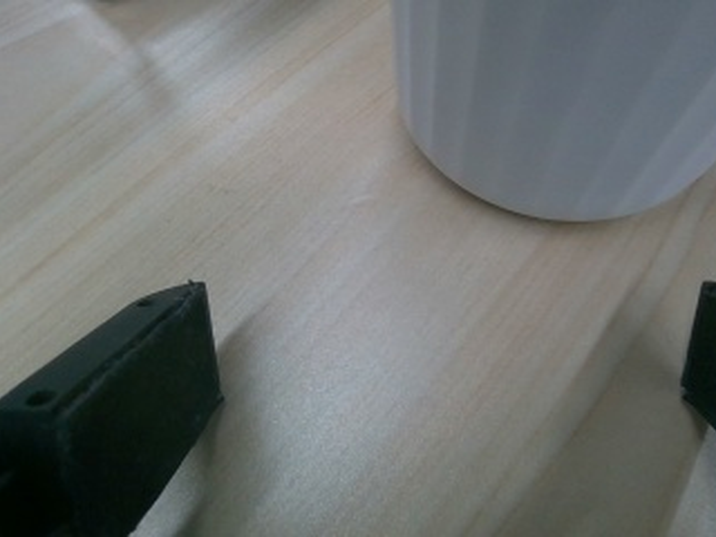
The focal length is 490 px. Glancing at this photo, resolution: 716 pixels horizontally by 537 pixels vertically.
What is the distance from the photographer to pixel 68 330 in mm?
107

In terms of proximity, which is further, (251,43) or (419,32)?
(251,43)

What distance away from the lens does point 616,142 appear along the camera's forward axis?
79mm

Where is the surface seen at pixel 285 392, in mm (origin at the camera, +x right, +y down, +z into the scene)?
(-14, 25, 98)

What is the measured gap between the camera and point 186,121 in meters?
0.13

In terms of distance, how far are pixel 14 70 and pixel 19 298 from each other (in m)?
0.07

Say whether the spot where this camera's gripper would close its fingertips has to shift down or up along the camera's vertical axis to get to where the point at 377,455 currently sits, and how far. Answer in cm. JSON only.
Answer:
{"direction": "down", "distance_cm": 2.7}

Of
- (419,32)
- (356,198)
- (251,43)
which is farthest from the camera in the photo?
(251,43)

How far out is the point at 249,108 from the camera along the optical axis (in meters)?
0.13

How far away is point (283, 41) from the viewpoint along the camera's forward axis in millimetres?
144

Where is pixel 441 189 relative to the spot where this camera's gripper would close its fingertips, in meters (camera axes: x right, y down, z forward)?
(0.001, -0.027, 0.005)

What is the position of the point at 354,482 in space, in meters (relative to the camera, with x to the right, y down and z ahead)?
(0.000, 0.039, 0.089)

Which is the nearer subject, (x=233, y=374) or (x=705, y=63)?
(x=705, y=63)

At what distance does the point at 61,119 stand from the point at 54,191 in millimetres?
24

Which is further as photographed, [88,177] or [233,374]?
[88,177]

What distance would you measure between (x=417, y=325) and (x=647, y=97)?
0.193 feet

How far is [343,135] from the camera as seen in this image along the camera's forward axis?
12.7 centimetres

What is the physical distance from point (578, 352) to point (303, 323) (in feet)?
0.19

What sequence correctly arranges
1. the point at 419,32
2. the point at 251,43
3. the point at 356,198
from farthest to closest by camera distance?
1. the point at 251,43
2. the point at 356,198
3. the point at 419,32

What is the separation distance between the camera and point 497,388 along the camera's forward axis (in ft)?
0.31

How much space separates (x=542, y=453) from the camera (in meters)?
0.09

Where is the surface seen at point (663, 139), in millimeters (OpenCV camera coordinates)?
(52, -22, 78)

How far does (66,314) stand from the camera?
10.9 cm

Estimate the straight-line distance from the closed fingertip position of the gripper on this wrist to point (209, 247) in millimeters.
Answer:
55

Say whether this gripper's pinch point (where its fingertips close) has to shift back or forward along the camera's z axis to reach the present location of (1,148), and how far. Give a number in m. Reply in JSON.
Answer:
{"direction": "forward", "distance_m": 0.020}

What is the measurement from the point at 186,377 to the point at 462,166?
68 mm

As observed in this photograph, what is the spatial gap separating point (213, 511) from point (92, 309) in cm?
5.0
